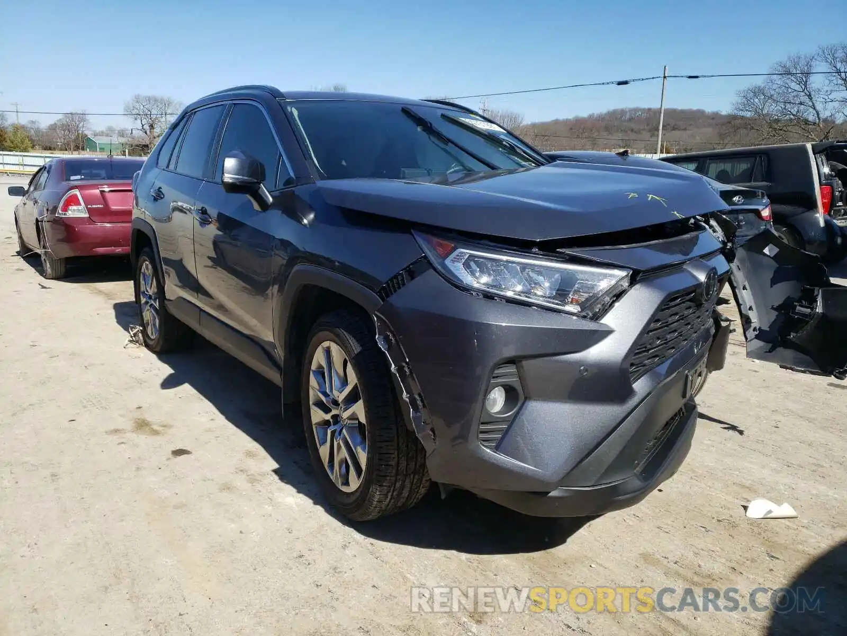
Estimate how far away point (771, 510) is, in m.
3.039
